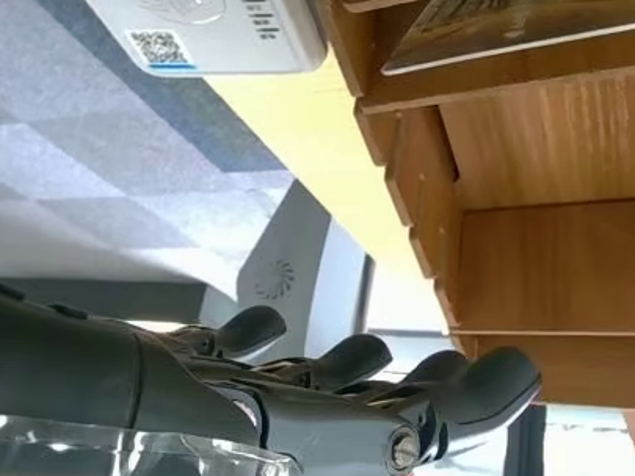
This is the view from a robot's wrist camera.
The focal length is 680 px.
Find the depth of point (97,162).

Close to 231.4 cm.

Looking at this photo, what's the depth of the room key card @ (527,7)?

13.5 cm from the camera.

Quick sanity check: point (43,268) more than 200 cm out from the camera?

Yes

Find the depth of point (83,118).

Close to 205.6 cm.

